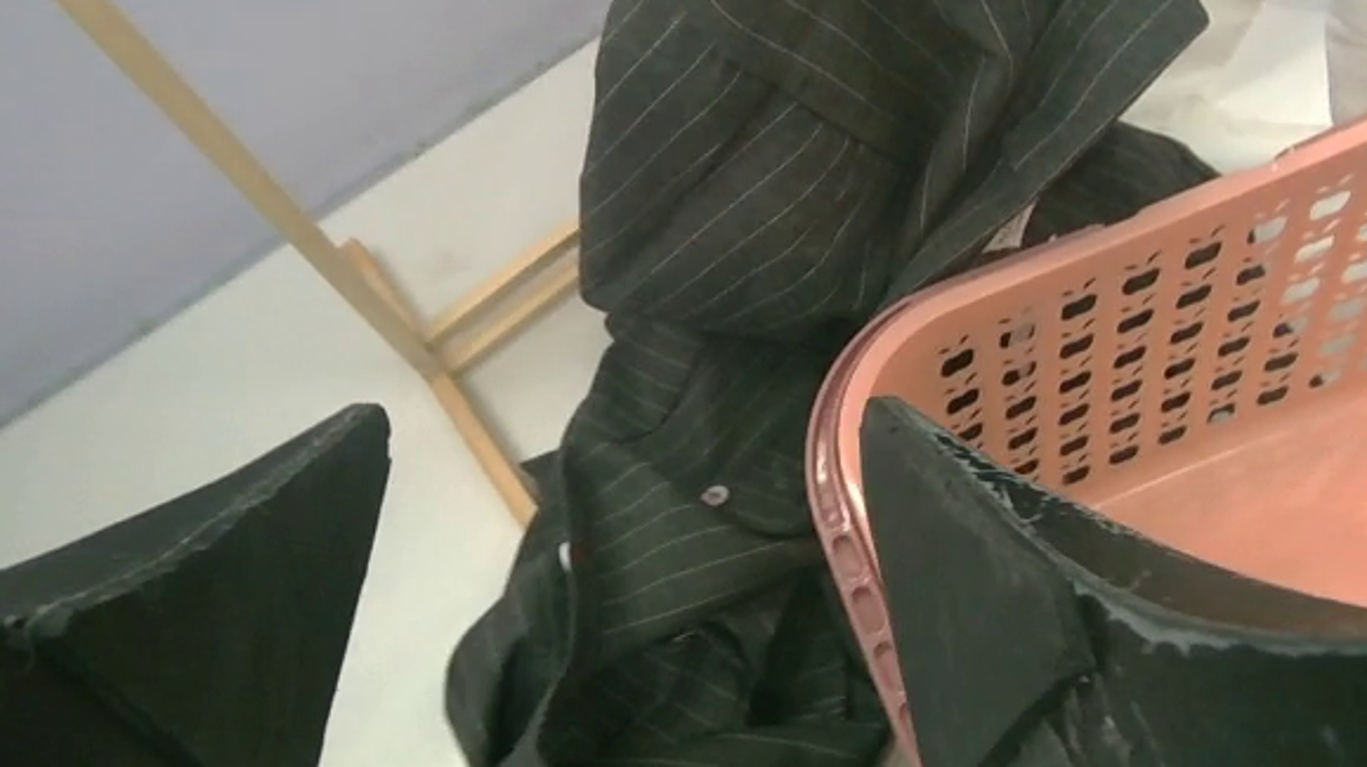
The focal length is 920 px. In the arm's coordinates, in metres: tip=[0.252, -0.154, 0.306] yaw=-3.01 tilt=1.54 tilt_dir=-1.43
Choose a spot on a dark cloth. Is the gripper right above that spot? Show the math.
Dark cloth: pixel (879, 38)
Going straight down, the gripper lands at: (836, 759)
Offset right in the image ≈ 0.057 m
Offset up in the image ≈ 0.137 m
Image right, in the arm's axes = (cos(yaw), sin(yaw)) = (cos(-3.01), sin(-3.01)) = (-0.991, -0.131)
Image up, in the arm's axes = (-sin(yaw), cos(yaw)) = (0.131, -0.991)
Move = offset right × image right + offset up × image up = 0.057 × (-0.991, -0.131) + 0.137 × (0.131, -0.991) = (-0.039, -0.143) m
Target = tip + move = (0.252, -0.154) + (-0.039, -0.143) = (0.213, -0.297) m
Length of the move = √((-0.039)² + (-0.143)²) = 0.148 m
Lined up (within 0.02 m)? 0.148 ≥ 0.02, so no
